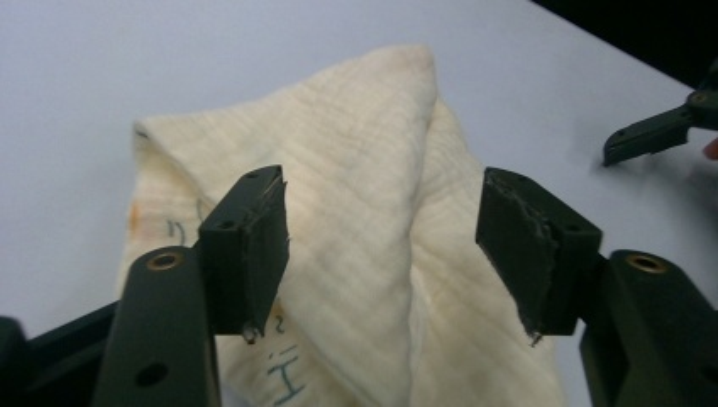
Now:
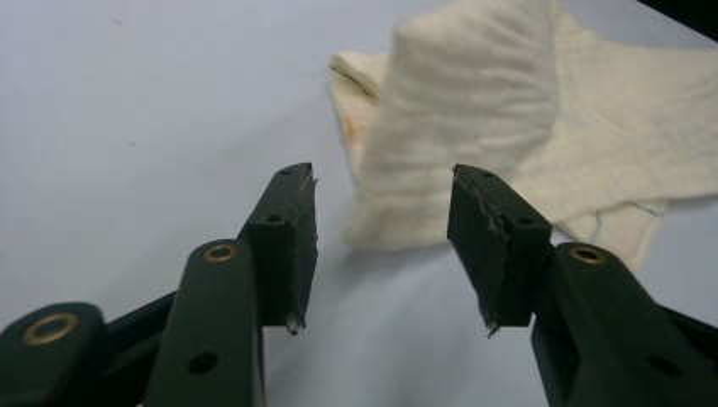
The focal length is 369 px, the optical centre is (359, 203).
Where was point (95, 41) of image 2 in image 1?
out of view
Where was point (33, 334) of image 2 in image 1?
on the gripper
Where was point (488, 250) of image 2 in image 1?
on the gripper
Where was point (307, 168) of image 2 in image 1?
on the gripper
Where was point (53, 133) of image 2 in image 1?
out of view
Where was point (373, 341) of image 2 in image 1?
out of view
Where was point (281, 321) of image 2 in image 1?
on the gripper
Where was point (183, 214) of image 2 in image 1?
out of view
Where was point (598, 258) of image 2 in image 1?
on the gripper
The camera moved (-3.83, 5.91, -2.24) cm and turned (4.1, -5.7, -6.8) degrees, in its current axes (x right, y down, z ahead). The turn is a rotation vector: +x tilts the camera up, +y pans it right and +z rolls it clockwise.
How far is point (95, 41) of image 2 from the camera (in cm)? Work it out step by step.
Same point in image 1: out of view, so can't triangulate
Depth by eye ≈ 17.5 cm
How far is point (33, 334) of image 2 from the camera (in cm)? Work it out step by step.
Same point in image 1: it moves with the camera, so can't triangulate
Depth by eye ≈ 5.4 cm
